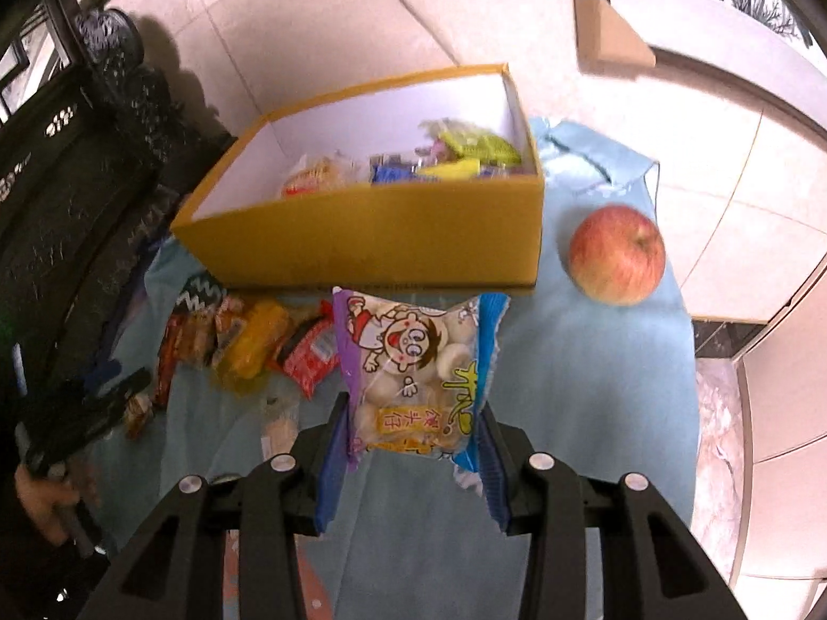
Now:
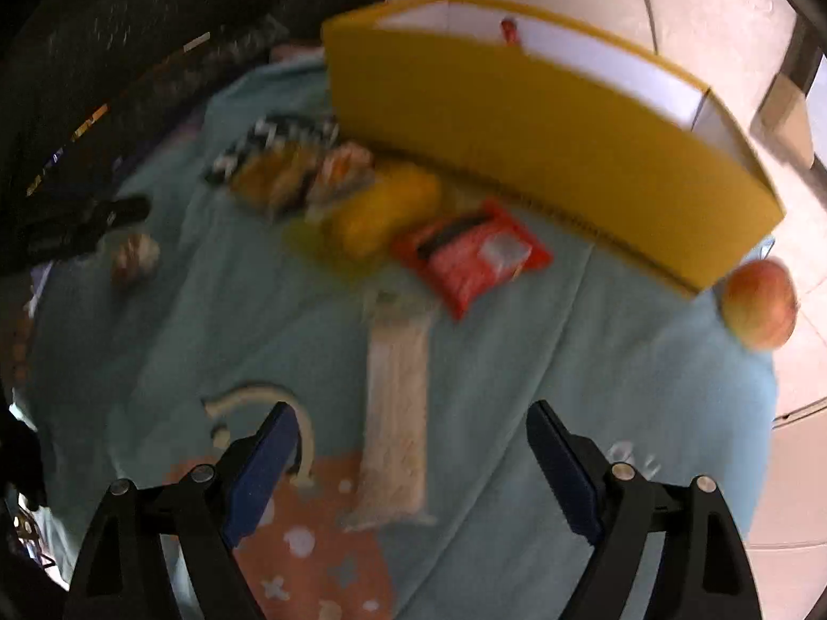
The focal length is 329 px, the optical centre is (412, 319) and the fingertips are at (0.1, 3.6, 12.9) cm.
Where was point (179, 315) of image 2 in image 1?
[169, 447]
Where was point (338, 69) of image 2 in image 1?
[192, 249]
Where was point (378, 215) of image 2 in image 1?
[246, 351]
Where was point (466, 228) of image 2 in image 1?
[301, 336]
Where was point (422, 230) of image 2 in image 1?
[277, 347]
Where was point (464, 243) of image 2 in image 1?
[299, 349]
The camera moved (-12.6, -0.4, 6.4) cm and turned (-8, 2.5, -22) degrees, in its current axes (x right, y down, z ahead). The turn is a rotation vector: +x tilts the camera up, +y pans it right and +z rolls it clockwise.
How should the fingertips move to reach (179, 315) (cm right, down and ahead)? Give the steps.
In image 1: (169, 447)
Lens distortion: too large to triangulate
Estimated depth ≈ 18.6 cm
Right of the camera ≈ -16.3 cm
Down from the camera ≈ -0.2 cm
From the fingertips = (right, down, depth) - fingertips = (-16.3, -0.2, 18.6) - (0.1, 3.6, 12.9) = (-16.4, -3.8, 5.7) cm
Between the fingers? no
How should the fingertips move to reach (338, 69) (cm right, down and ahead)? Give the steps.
In image 1: (192, 249)
Lens distortion: too large to triangulate
Estimated depth ≈ 18.0 cm
Right of the camera ≈ -5.3 cm
Down from the camera ≈ -17.9 cm
From the fingertips = (right, down, depth) - fingertips = (-5.3, -17.9, 18.0) - (0.1, 3.6, 12.9) = (-5.4, -21.5, 5.1) cm
Between the fingers? no
